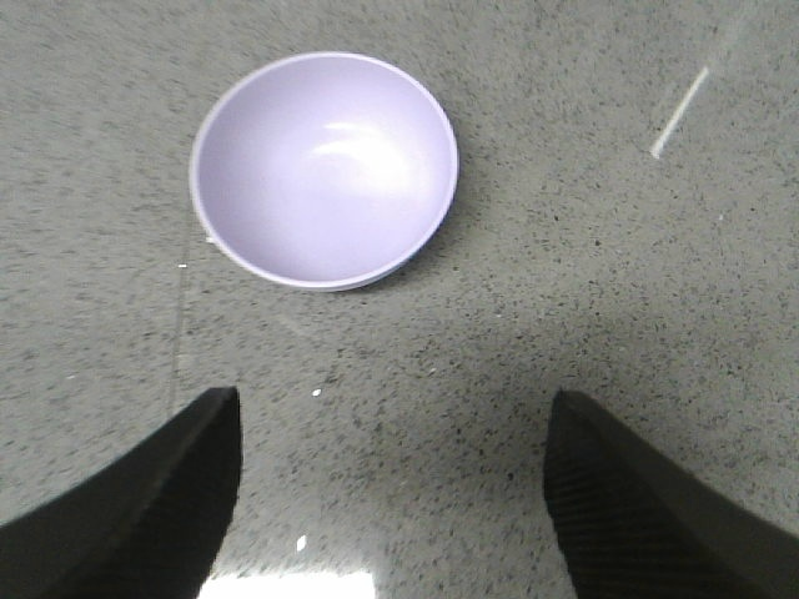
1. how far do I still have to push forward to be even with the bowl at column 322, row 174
26 centimeters
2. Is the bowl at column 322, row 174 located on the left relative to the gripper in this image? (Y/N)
Y
